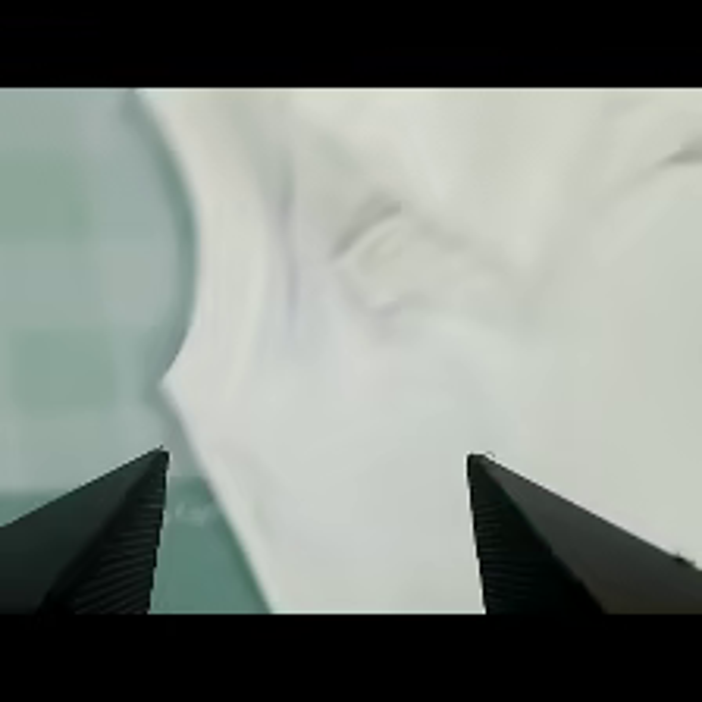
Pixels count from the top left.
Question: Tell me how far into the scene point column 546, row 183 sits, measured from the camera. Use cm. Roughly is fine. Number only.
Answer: 35

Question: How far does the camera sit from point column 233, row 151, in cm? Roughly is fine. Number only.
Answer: 31

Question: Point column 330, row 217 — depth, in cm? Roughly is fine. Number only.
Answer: 32

